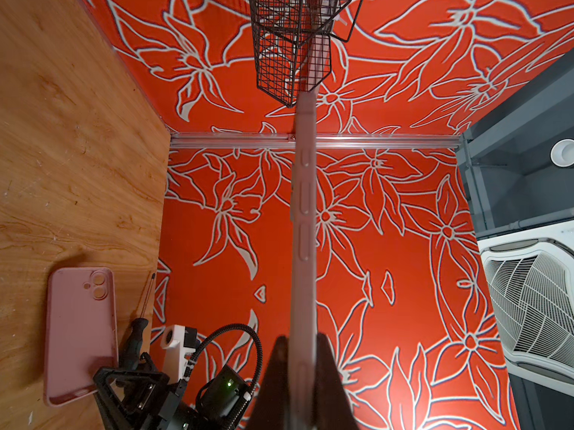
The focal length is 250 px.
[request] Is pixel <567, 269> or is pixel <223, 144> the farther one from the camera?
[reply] Pixel <567, 269>.
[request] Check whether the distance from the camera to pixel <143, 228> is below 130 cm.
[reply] Yes.
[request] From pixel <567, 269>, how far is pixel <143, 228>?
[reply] 220.4 cm.
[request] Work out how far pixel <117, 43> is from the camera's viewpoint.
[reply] 48.3 cm.
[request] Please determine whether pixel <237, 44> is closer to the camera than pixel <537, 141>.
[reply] Yes.
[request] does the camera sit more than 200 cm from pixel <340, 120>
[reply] No.
